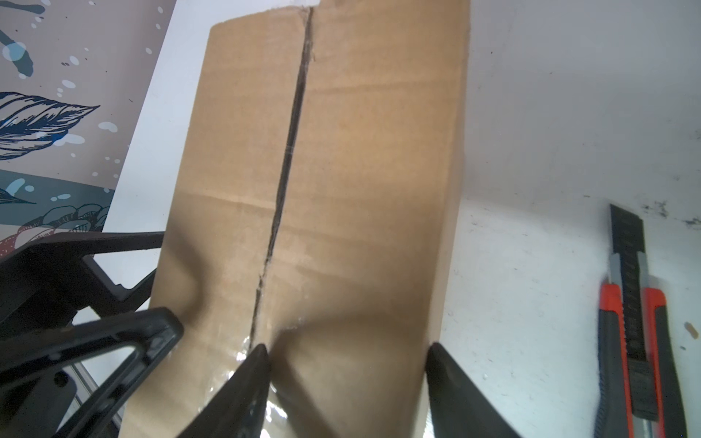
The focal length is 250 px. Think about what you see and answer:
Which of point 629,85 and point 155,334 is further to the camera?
point 629,85

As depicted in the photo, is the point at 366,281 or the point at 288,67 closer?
the point at 366,281

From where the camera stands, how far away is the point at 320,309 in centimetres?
8.1

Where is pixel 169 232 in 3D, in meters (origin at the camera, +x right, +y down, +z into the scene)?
(-0.091, 0.008, 0.124)

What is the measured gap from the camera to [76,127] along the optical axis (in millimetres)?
444

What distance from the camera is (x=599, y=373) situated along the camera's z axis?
0.173 meters

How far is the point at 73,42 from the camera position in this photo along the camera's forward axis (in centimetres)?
41.3

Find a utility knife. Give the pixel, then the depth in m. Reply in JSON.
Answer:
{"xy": [630, 341], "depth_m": 0.162}

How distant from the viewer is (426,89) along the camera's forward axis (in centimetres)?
7.8

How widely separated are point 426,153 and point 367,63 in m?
0.038

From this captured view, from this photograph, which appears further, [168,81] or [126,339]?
[168,81]

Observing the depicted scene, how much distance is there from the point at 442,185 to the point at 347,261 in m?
0.037

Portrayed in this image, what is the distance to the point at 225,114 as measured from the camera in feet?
0.376

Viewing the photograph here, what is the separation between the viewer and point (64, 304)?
5.94 inches

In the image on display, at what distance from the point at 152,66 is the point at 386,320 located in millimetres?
685

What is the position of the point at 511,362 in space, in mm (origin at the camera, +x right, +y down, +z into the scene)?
(128, 109, 194)

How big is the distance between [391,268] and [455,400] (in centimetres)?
3.9

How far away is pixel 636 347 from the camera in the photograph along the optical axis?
6.31 inches
